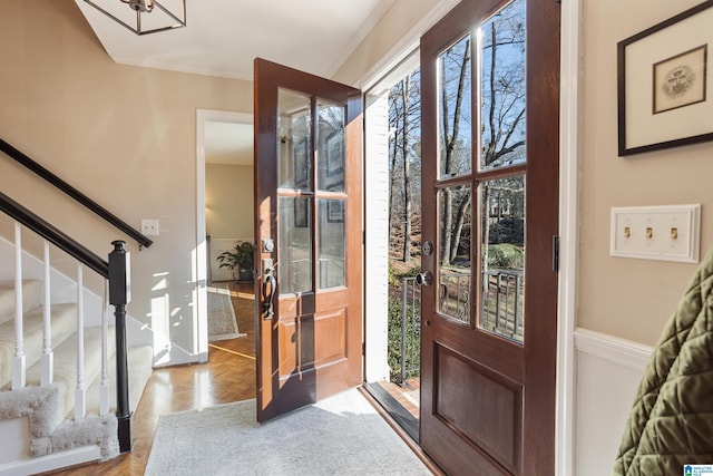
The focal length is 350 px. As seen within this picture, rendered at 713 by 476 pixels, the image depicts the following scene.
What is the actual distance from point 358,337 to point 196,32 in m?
2.41

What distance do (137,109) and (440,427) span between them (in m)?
3.14

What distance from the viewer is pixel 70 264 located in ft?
9.00

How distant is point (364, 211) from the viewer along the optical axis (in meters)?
2.51

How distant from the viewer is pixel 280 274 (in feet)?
7.00

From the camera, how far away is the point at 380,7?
211 centimetres

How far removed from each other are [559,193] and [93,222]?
319 centimetres

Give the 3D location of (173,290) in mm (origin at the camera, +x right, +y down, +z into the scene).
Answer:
(-1548, 442, 2971)

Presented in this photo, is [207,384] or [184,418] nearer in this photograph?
[184,418]

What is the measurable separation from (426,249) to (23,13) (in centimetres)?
335

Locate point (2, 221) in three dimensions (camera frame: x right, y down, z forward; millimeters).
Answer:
(-2622, -124, 2607)

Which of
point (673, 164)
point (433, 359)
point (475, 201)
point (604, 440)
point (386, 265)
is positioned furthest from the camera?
point (386, 265)

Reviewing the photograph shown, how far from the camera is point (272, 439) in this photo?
6.27 ft

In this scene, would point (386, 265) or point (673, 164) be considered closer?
point (673, 164)

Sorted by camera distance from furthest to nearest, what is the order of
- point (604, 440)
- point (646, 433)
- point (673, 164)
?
1. point (604, 440)
2. point (673, 164)
3. point (646, 433)

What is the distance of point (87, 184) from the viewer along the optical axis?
2752 millimetres

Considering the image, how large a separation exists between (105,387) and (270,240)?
3.68ft

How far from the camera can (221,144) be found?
585cm

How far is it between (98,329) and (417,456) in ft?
8.12

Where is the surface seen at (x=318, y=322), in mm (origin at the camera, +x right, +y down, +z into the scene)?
(-249, 548, 2275)

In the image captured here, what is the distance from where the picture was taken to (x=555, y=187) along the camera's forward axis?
1082 millimetres

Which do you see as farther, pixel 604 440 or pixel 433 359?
pixel 433 359

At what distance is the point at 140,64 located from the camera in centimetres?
284
